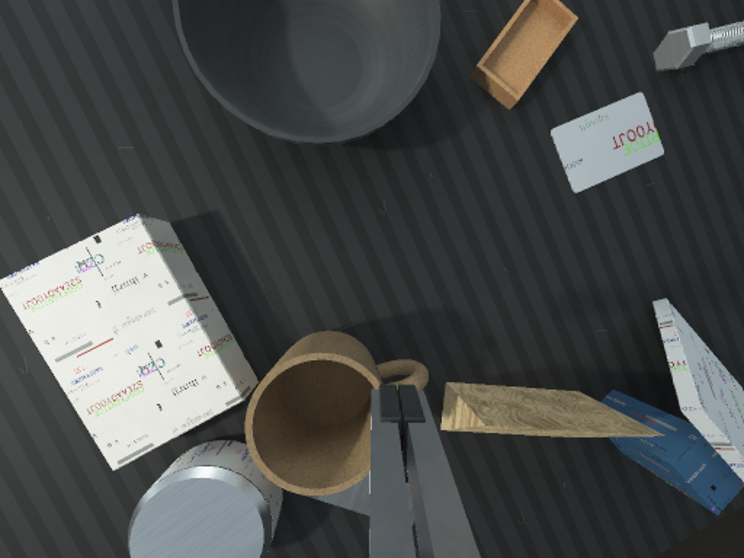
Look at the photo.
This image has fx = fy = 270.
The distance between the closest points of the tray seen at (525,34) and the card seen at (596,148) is 36 millimeters.
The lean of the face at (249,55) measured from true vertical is 56°.
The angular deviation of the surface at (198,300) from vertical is 0°.
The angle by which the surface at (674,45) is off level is 90°.
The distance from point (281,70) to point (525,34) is 186 millimeters.
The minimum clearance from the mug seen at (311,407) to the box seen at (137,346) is 12 millimeters.
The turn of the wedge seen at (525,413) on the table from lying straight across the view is 6°.
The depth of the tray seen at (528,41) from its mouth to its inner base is 8 millimeters.
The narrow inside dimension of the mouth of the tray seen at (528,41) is 33 millimeters.
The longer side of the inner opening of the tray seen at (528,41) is 72 millimeters.
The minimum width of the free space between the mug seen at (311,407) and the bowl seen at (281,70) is 116 millimeters.
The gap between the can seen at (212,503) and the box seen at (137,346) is 18 millimeters.
